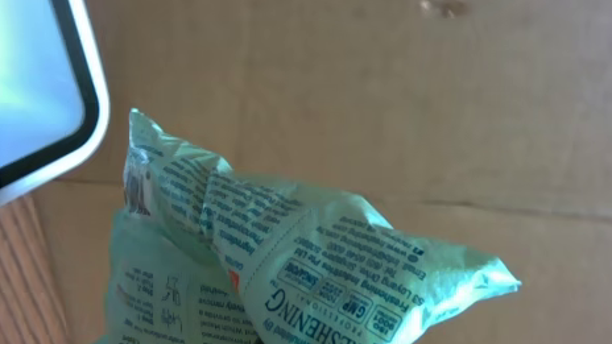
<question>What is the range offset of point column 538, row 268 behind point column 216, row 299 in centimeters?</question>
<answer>Roughly 14.5 cm.</answer>
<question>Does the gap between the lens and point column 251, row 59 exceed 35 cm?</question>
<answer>no</answer>
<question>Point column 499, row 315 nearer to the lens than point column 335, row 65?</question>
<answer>no</answer>
